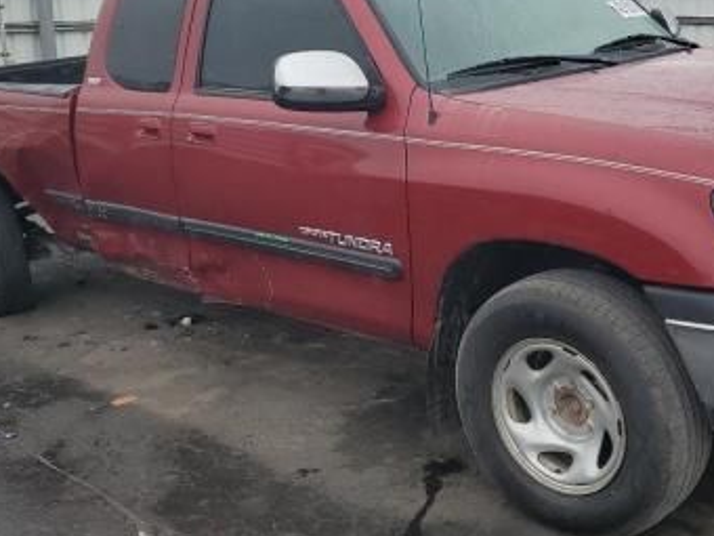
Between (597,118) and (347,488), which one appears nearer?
(597,118)

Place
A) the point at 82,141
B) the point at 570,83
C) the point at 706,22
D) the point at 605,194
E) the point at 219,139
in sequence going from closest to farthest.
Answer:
the point at 605,194 < the point at 570,83 < the point at 219,139 < the point at 82,141 < the point at 706,22

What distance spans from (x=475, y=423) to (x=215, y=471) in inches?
41.6

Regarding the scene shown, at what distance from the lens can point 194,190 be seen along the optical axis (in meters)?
4.30

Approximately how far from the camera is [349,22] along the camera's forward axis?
365 cm

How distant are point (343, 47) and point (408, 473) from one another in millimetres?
1525

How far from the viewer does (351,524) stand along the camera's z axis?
340cm

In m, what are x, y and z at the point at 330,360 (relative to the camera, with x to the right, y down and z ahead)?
(-0.12, 0.43, 4.94)

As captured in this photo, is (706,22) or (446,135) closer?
(446,135)

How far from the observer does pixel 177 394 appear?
15.3 ft

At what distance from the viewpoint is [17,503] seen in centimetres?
374

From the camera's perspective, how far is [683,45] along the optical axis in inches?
164

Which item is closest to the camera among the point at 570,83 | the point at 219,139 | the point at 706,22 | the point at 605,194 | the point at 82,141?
the point at 605,194

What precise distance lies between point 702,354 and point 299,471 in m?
1.66

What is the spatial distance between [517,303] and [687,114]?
2.43ft

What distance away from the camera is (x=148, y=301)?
6.10 m

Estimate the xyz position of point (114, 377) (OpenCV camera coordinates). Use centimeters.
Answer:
(-109, 49, 491)

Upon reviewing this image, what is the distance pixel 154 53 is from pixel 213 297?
3.55ft

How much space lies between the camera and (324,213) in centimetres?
374

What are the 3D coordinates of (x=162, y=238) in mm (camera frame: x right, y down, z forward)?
(-829, -130, 4588)

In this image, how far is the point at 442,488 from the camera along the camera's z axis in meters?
3.59

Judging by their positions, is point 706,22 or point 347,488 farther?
point 706,22

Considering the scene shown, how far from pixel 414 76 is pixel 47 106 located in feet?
7.67
